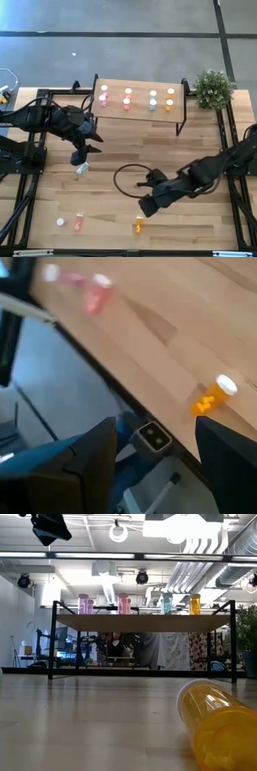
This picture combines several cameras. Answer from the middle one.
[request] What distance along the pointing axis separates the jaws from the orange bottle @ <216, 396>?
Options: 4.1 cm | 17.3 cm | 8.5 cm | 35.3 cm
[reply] 17.3 cm
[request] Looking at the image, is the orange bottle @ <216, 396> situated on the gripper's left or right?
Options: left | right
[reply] right
